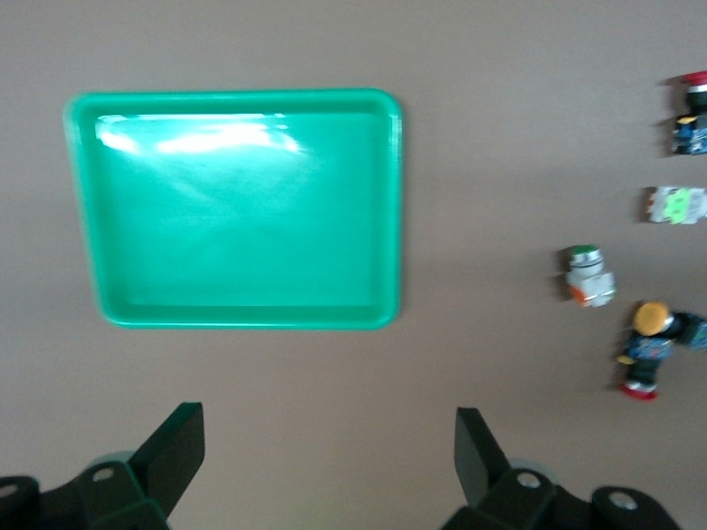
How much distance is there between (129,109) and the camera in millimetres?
439

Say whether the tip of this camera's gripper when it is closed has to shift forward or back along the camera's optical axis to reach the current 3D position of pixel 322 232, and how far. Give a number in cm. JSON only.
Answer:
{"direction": "forward", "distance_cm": 31.3}

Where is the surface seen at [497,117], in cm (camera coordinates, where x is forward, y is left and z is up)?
(44.3, -14.6, 15.8)

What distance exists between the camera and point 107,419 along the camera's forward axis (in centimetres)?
54.9

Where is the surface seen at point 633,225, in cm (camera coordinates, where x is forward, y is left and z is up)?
(47.1, -30.7, 4.9)

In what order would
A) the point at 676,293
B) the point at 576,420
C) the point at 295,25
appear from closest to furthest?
the point at 295,25 < the point at 676,293 < the point at 576,420

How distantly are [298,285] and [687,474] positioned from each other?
560 mm

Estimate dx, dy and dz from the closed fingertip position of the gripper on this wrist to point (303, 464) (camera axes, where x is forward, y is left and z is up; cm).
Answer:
(39.7, 6.0, -19.4)

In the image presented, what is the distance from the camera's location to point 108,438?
0.557m

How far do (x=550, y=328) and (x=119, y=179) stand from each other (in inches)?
20.46

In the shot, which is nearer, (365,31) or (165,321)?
(365,31)

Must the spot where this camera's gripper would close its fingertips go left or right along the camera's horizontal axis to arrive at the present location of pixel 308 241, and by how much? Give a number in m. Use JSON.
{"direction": "left", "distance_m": 0.044}

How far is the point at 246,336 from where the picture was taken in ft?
1.686

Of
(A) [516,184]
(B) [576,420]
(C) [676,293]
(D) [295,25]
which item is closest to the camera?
(D) [295,25]

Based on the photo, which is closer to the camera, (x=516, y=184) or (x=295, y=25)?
(x=295, y=25)

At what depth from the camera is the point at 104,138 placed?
0.455m

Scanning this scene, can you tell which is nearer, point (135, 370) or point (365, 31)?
point (365, 31)

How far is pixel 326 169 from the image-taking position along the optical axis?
459mm

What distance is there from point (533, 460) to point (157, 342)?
500 millimetres

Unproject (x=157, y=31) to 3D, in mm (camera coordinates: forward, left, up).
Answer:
(428, 201, 240)

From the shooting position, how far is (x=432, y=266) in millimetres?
487

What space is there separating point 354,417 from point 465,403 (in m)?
0.141

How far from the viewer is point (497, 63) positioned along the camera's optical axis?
1.409 ft

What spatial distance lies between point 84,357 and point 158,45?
375 mm

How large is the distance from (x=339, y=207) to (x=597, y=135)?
0.282 meters

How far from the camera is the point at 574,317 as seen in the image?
0.501 m

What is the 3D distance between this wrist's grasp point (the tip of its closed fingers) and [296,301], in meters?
0.342
